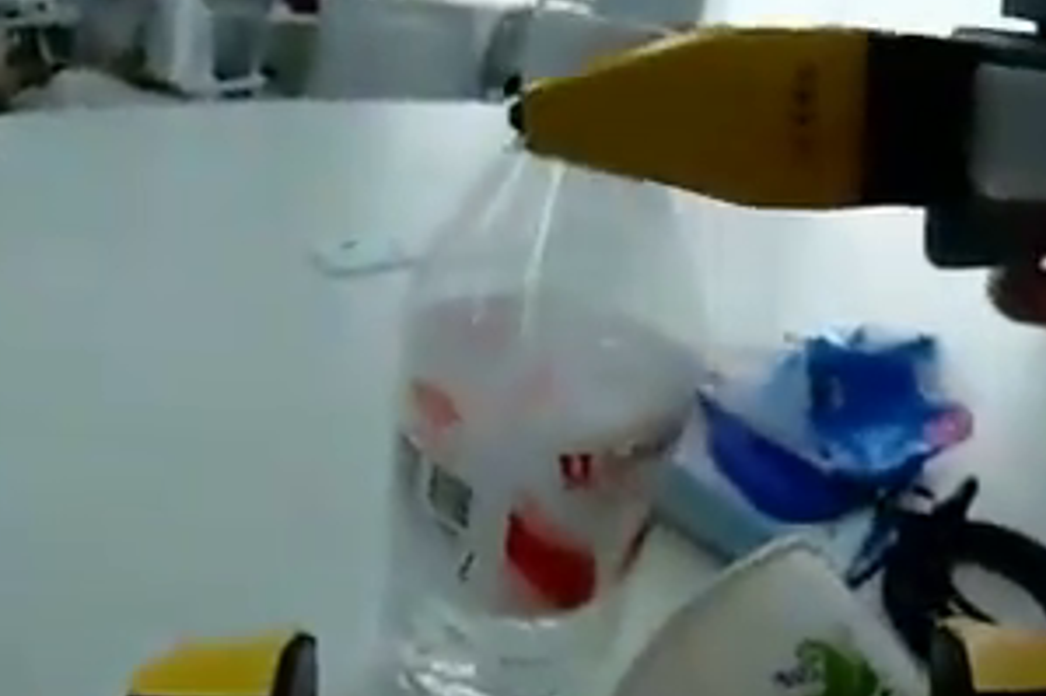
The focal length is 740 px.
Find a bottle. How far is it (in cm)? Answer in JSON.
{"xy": [550, 354], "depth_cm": 12.5}
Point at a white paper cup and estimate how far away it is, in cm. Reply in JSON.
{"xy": [778, 687], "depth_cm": 14.7}
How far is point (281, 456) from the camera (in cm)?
26.7
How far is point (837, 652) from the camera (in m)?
0.15
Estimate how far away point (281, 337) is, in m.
0.35
